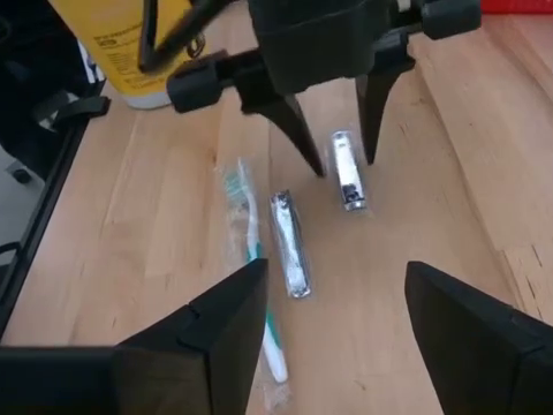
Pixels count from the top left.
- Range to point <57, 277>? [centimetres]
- Roughly 29.2 cm
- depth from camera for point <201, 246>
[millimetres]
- Roughly 270 mm
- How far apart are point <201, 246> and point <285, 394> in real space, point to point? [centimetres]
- Roughly 11.8 cm
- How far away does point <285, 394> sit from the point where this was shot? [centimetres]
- Roughly 19.7 cm
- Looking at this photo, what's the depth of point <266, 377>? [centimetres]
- Roughly 20.5 cm
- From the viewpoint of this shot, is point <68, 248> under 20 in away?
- Yes
